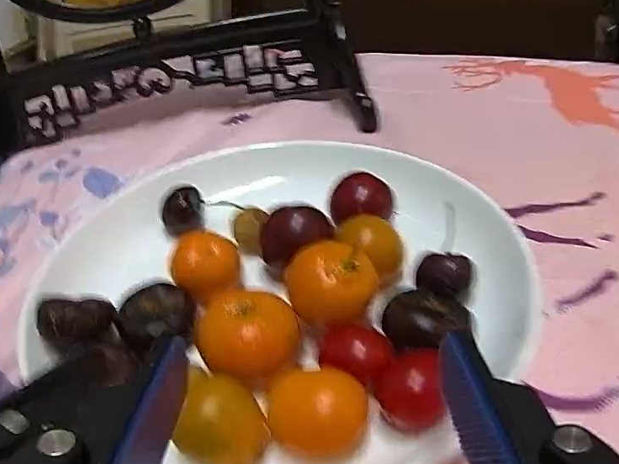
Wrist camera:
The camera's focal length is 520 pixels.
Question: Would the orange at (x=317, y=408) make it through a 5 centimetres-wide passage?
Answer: Yep

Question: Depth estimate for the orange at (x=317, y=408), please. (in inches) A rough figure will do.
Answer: 7 inches

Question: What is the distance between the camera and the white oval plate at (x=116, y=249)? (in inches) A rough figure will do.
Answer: 12 inches

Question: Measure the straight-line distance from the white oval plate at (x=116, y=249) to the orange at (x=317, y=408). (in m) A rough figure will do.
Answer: 0.18 metres

